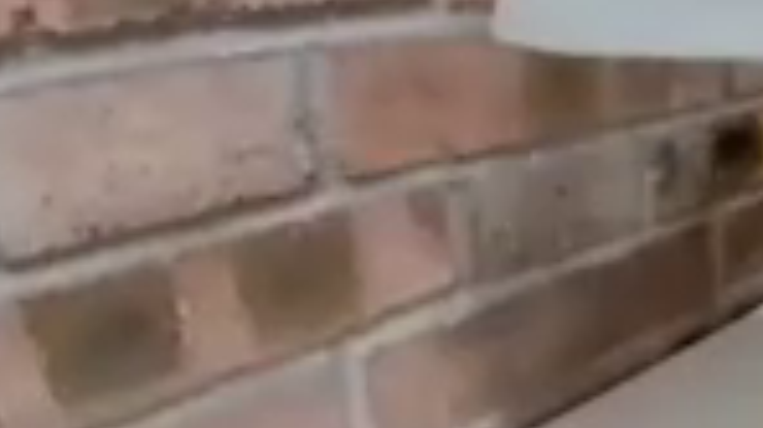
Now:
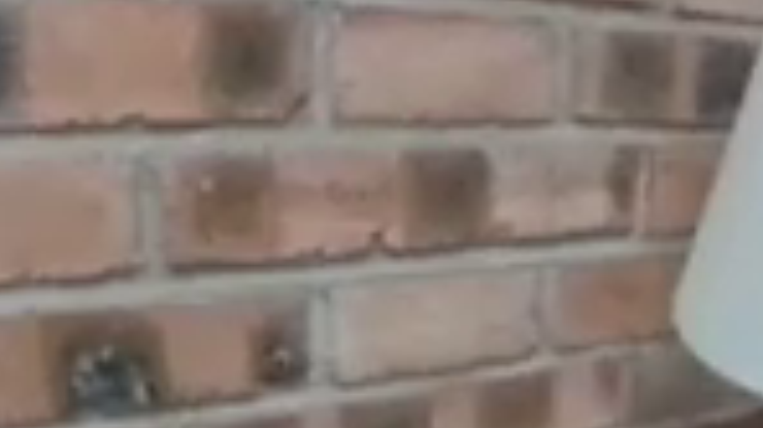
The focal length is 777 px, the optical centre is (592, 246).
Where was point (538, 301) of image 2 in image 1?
[304, 107]
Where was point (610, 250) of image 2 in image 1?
[403, 26]
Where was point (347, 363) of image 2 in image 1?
[15, 229]
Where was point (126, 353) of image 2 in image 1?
out of view
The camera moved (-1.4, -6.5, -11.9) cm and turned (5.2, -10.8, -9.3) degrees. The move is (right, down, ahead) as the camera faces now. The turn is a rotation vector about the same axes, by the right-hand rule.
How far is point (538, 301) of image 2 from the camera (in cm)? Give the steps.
Match in image 1: (304, 107)
Lens distortion: too large to triangulate
Depth by eye ≈ 39.6 cm
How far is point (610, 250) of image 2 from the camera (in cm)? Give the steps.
Match in image 1: (403, 26)
Lens distortion: too large to triangulate
Depth by eye ≈ 41.4 cm
